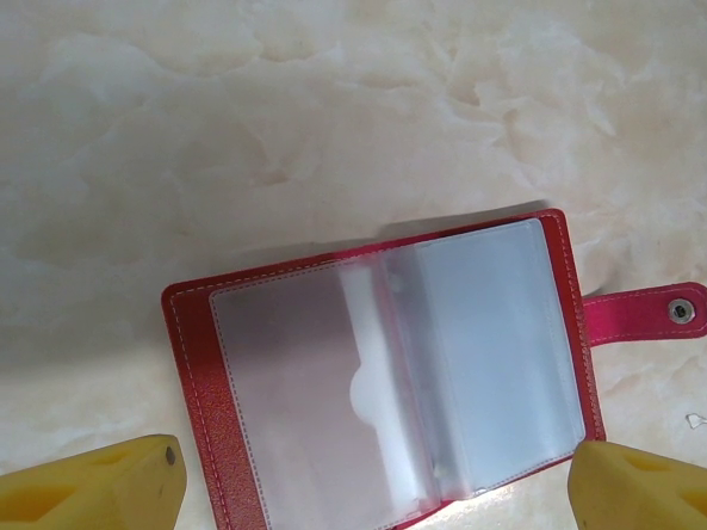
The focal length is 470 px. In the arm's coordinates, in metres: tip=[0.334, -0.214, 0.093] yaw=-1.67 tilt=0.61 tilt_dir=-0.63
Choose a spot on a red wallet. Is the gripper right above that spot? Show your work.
Red wallet: at (372, 387)
Where the gripper would land: (309, 402)
Offset right in the image ≈ 0.023 m
Offset up in the image ≈ 0.004 m
Image right, in the arm's axes = (cos(yaw), sin(yaw)) = (cos(-1.67), sin(-1.67)) = (-0.099, -0.995)
Image up, in the arm's axes = (-sin(yaw), cos(yaw)) = (0.995, -0.099)
Move = offset right × image right + offset up × image up = 0.023 × (-0.099, -0.995) + 0.004 × (0.995, -0.099) = (0.002, -0.023) m
New position = tip + move = (0.334, -0.214) + (0.002, -0.023) = (0.336, -0.237) m
Distance to move = √(0.002² + (-0.023)²) = 0.023 m
Lined up (within 0.02 m)? 0.023 ≥ 0.02, so no
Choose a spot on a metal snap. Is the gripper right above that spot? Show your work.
Metal snap: at (682, 313)
Where the gripper would land: (309, 402)
Offset right in the image ≈ 0.139 m
Offset up in the image ≈ 0.031 m
Image right, in the arm's axes = (cos(yaw), sin(yaw)) = (cos(-1.67), sin(-1.67)) = (-0.099, -0.995)
Image up, in the arm's axes = (-sin(yaw), cos(yaw)) = (0.995, -0.099)
Move = offset right × image right + offset up × image up = 0.139 × (-0.099, -0.995) + 0.031 × (0.995, -0.099) = (0.017, -0.141) m
New position = tip + move = (0.334, -0.214) + (0.017, -0.141) = (0.351, -0.355) m
Distance to move = √(0.017² + (-0.141)²) = 0.142 m
Lined up (within 0.02 m)? 0.142 ≥ 0.02, so no
